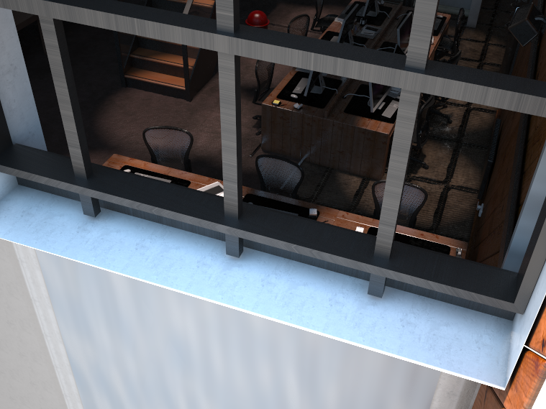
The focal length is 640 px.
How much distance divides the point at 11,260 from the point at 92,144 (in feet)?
17.0

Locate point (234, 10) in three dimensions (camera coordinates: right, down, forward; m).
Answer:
(-0.12, -0.61, 2.03)

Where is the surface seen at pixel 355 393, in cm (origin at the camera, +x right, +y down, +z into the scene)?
(46, 106, 356)

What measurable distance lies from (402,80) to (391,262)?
76 cm

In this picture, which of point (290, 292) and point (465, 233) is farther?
point (465, 233)

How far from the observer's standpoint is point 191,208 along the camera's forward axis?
262 cm

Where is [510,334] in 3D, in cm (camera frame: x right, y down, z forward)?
(92, 51, 245)

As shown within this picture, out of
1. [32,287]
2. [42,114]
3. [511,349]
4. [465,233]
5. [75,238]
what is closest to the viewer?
[511,349]

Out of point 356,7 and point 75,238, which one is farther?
point 356,7

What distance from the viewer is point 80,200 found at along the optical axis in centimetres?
286

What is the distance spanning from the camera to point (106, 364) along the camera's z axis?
4367 millimetres

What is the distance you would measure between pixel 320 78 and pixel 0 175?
6129mm

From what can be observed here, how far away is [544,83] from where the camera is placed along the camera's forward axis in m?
1.86

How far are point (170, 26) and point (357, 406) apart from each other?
8.03 ft

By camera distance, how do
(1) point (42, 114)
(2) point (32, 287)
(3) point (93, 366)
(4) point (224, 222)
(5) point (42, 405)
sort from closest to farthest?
(4) point (224, 222) < (2) point (32, 287) < (3) point (93, 366) < (5) point (42, 405) < (1) point (42, 114)

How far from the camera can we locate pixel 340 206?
8.01 metres

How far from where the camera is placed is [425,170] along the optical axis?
8639 millimetres

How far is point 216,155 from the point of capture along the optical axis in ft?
28.9

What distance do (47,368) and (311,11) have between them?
9760 mm

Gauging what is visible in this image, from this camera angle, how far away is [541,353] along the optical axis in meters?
1.85

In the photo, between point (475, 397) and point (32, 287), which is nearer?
point (475, 397)

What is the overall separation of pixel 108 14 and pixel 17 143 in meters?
1.15

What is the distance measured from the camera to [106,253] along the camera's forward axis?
2.76 meters
